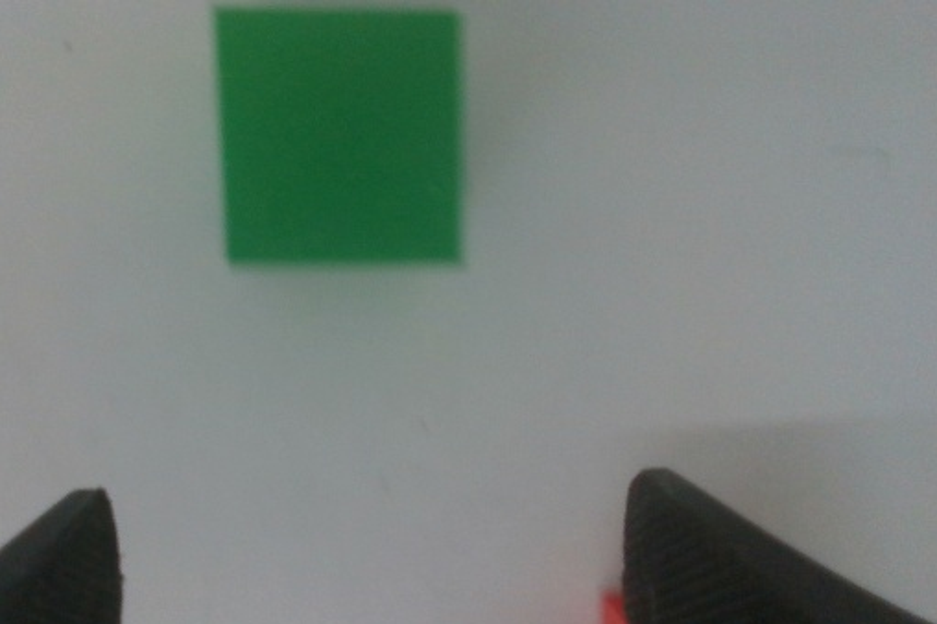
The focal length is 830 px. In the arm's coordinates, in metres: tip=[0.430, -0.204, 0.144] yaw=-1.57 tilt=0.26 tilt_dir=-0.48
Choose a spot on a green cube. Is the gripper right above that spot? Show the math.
Green cube: at (338, 76)
Where the gripper would land: (319, 392)
Error right in the image ~ 0.005 m
Error up in the image ~ 0.080 m
Image right, in the arm's axes = (cos(yaw), sin(yaw)) = (cos(-1.57), sin(-1.57)) = (0.001, -1.000)
Image up, in the arm's axes = (-sin(yaw), cos(yaw)) = (1.000, 0.001)
Move = error right * image right + error up * image up = 0.005 * (0.001, -1.000) + 0.080 * (1.000, 0.001) = (0.080, -0.005) m
New position = tip + move = (0.430, -0.204) + (0.080, -0.005) = (0.510, -0.209) m
Distance to move = sqrt(0.080**2 + (-0.005)**2) = 0.080 m
Lined up (within 0.02 m)? 0.080 >= 0.02, so no
